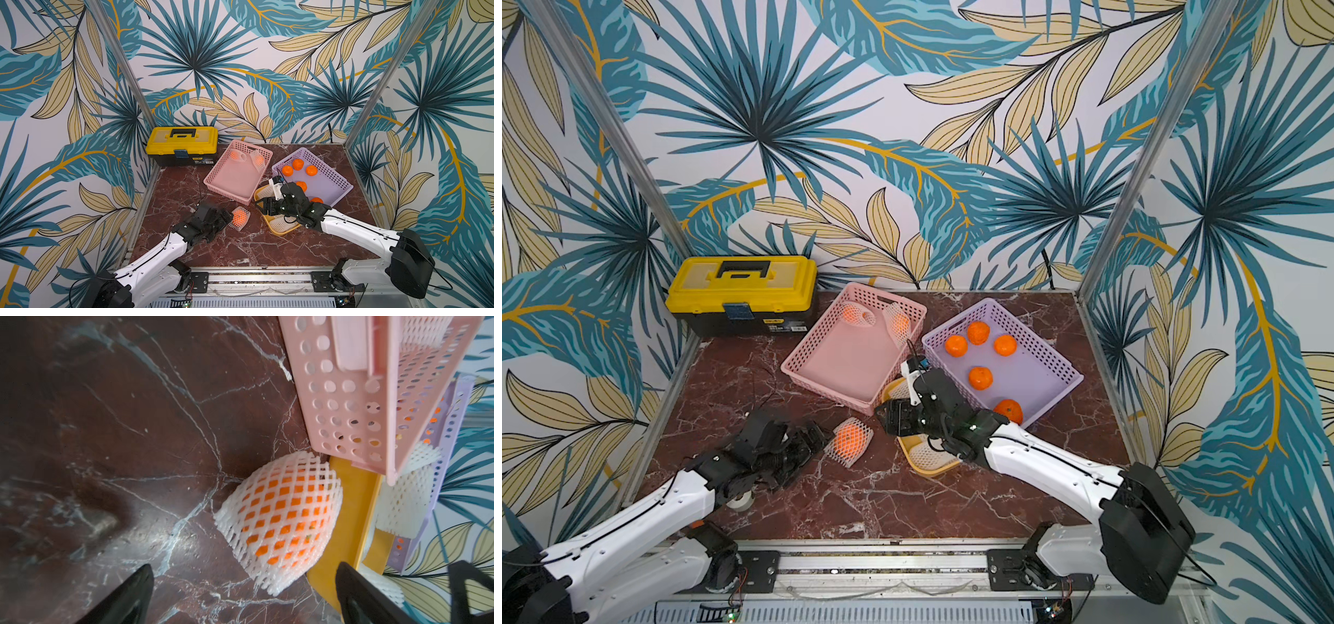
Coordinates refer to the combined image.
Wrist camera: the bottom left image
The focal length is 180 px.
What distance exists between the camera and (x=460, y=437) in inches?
25.07

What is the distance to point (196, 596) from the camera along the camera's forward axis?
6.25 inches

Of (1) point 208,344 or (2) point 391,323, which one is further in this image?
(1) point 208,344

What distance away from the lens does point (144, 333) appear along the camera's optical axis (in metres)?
0.094

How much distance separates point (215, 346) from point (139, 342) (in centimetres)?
4.6

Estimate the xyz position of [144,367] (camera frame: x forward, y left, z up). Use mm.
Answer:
(97, 56, 52)

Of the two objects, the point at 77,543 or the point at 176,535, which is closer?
the point at 77,543

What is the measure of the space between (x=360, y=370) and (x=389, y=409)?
0.096 feet

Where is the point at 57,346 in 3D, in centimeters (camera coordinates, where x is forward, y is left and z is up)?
(7.6, 8.2, 5.0)

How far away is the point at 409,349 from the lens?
26.5 centimetres

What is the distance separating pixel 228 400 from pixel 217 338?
0.037 metres

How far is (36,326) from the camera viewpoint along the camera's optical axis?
72 millimetres

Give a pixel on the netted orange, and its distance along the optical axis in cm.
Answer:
(283, 519), 12.0 cm

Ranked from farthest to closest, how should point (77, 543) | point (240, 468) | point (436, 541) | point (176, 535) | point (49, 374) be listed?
point (436, 541), point (240, 468), point (176, 535), point (77, 543), point (49, 374)

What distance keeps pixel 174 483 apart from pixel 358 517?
195mm

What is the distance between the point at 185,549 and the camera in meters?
0.141

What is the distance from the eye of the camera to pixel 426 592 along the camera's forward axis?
561 mm

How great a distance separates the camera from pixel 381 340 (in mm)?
93
